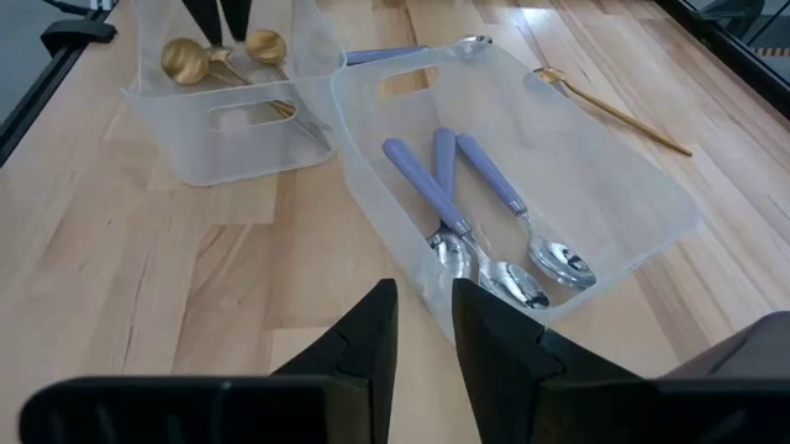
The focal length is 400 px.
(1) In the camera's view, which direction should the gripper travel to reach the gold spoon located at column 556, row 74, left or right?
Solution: Right.
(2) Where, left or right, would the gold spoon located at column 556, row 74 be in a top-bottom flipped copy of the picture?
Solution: Right.
